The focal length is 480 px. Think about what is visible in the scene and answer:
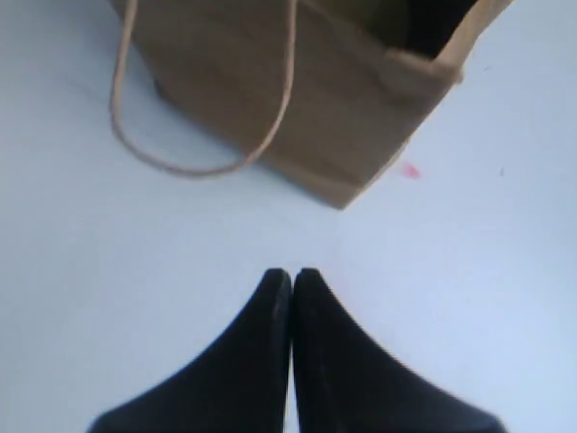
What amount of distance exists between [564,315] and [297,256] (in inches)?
9.77

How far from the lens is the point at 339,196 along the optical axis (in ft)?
1.328

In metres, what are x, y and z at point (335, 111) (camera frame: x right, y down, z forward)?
(0.027, -0.060, 0.271)

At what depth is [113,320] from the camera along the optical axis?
1.362 ft

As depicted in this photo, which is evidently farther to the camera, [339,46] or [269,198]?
[269,198]

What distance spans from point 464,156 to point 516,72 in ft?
0.363

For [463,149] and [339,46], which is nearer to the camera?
[339,46]

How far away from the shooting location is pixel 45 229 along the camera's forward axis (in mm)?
427

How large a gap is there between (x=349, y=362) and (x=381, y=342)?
1.216 ft

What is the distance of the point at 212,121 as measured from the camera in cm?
41.8

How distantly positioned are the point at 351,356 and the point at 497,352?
16.09 inches

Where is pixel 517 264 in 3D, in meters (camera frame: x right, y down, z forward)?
(0.211, 0.044, 0.451)

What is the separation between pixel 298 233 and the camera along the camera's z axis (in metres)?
0.442

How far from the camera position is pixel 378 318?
0.431 meters

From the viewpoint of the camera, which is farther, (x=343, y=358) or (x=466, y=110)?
(x=466, y=110)

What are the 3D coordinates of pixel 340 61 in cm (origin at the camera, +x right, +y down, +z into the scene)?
(2.4, -7.2, 22.1)

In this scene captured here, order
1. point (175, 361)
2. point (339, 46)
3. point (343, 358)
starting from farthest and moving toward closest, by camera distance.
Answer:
point (175, 361) > point (339, 46) > point (343, 358)

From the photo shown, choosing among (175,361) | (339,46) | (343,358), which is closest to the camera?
(343,358)

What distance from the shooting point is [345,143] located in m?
0.302

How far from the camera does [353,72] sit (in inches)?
8.78

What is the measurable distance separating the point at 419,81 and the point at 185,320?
0.300 metres

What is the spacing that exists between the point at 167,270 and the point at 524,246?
1.081ft

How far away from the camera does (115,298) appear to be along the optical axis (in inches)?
16.49
